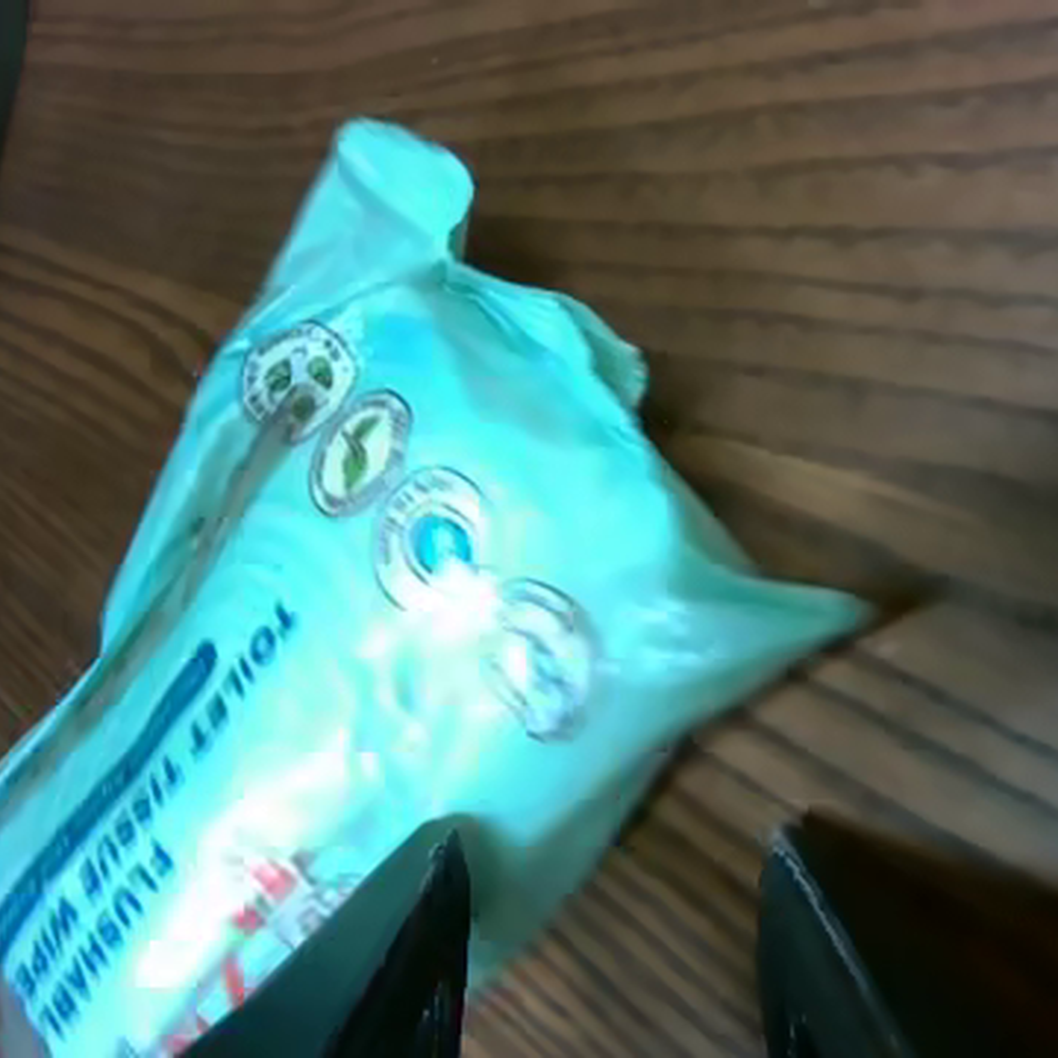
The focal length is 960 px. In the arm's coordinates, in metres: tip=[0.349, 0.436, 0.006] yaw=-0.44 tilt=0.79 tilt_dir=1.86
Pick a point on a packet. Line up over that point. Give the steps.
Packet: pixel (360, 621)
Where the gripper would land: (609, 875)
Offset right in the picture ≈ -0.016 m
Offset up in the picture ≈ 0.025 m
Picture right, in the arm's axes = (cos(yaw), sin(yaw)) = (cos(-0.44), sin(-0.44)) = (0.905, -0.426)
Picture up, in the arm's axes = (-sin(yaw), cos(yaw)) = (0.426, 0.905)
Move = offset right * picture right + offset up * picture up = -0.016 * (0.905, -0.426) + 0.025 * (0.426, 0.905) = (-0.004, 0.029) m
Target = tip + move = (0.349, 0.436) + (-0.004, 0.029) = (0.345, 0.465) m
Distance to move = sqrt((-0.004)^2 + 0.029^2) = 0.029 m
Lined up to begin with (within 0.02 m)? 0.029 >= 0.02, so no
